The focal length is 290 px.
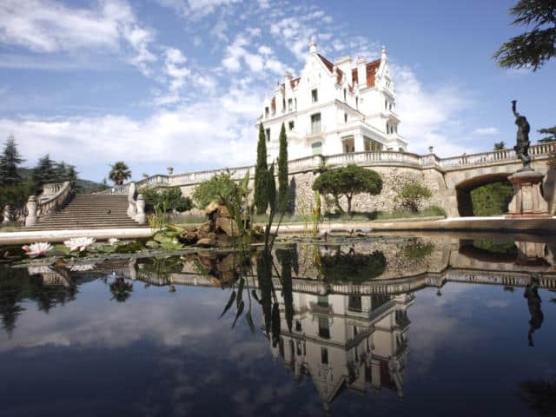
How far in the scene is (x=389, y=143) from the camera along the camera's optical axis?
29.8 meters

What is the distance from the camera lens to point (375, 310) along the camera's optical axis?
1.76 m

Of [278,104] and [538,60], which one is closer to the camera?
[538,60]

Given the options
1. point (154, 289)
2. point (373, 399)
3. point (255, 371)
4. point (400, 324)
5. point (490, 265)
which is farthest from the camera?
point (490, 265)

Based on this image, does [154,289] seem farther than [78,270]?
No

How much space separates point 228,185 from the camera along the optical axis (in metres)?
18.5

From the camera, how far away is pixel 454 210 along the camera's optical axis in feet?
63.9

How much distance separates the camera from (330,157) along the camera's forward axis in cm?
1995

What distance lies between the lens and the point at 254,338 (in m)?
1.43

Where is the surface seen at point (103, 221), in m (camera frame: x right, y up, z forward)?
(-9.18, -0.66, 15.47)

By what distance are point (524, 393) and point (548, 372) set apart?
7.8 inches

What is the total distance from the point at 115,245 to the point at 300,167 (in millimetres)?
16264

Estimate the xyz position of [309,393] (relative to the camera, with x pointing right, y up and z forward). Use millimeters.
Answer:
(103, -600, 949)

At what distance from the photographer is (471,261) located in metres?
3.73

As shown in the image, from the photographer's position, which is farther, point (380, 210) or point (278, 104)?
point (278, 104)

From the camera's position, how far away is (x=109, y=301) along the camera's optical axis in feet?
7.50

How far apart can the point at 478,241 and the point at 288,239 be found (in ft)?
15.5

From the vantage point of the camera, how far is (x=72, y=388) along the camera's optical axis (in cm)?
102

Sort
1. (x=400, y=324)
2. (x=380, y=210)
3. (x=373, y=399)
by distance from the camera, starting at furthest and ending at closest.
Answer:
1. (x=380, y=210)
2. (x=400, y=324)
3. (x=373, y=399)

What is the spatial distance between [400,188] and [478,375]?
19214mm

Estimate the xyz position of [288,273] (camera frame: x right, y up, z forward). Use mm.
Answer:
(121, -721, 3271)

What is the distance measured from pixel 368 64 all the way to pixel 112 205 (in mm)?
29858

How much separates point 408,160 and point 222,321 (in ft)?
66.1
